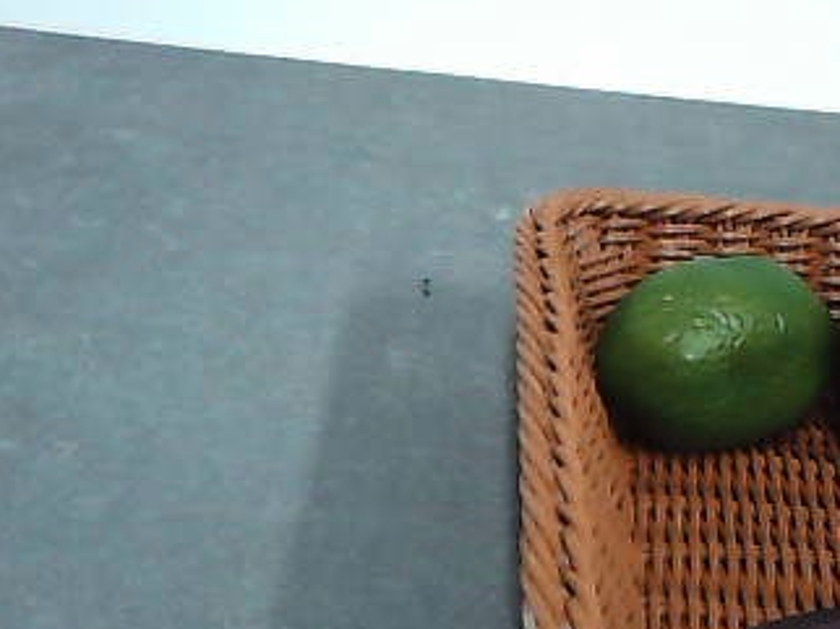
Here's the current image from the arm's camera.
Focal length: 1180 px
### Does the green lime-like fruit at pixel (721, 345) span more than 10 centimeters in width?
No.

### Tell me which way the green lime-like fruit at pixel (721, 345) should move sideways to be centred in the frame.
Left.

